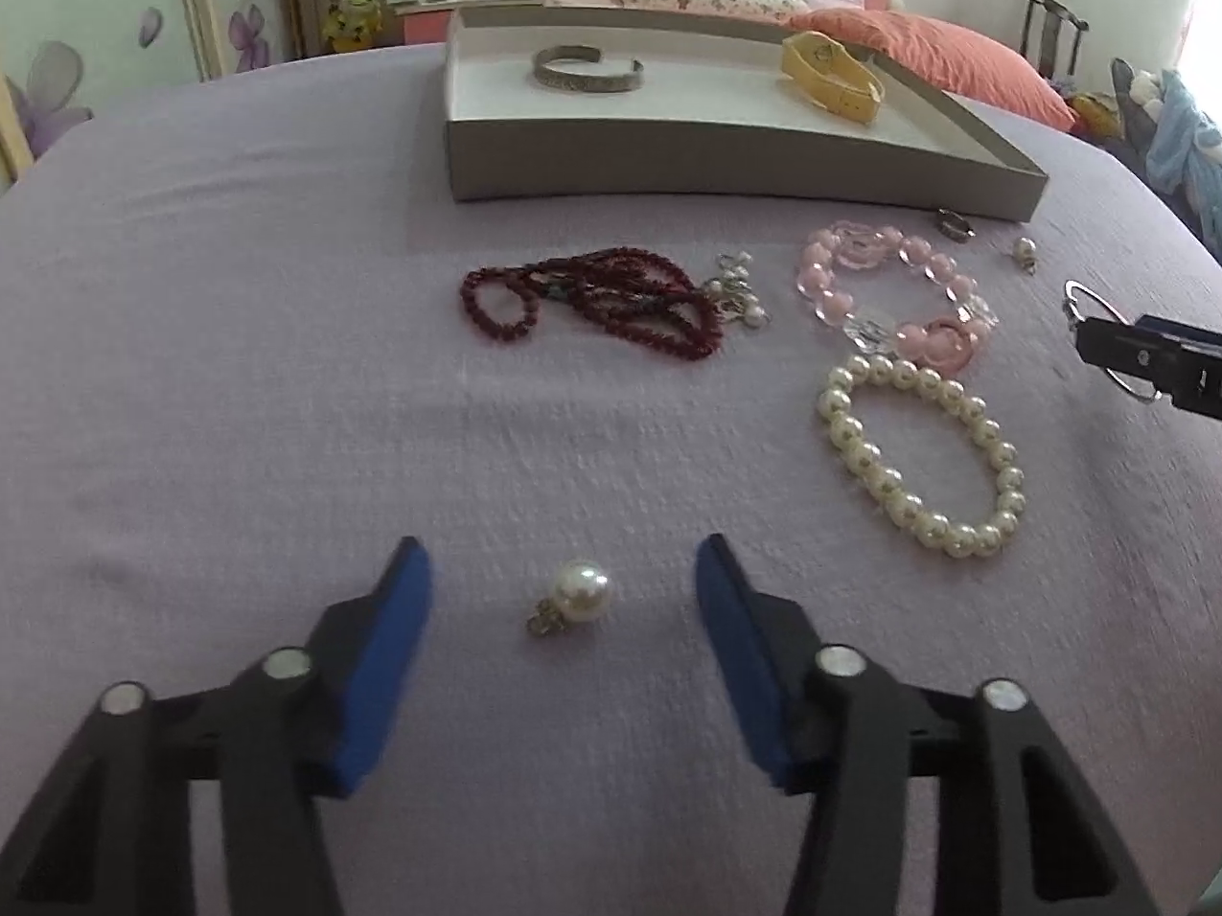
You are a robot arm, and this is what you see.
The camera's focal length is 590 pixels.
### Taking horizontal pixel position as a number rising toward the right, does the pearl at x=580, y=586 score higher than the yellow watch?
no

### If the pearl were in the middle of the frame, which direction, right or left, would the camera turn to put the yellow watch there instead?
right

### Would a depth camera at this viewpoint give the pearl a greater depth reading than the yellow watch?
no

